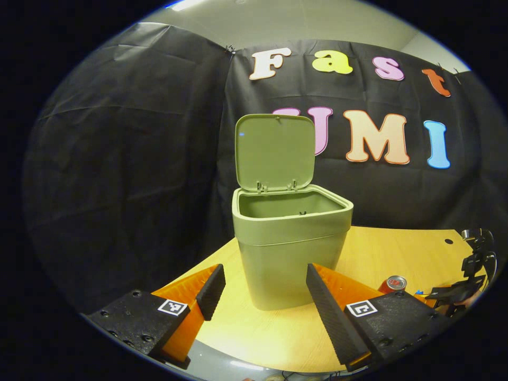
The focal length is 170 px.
Operator: I'm curious how wide the lid at [273, 136] is.
Robot: 6.9 inches.
Operator: depth of the lid at [273, 136]
Robot: 13.3 inches.
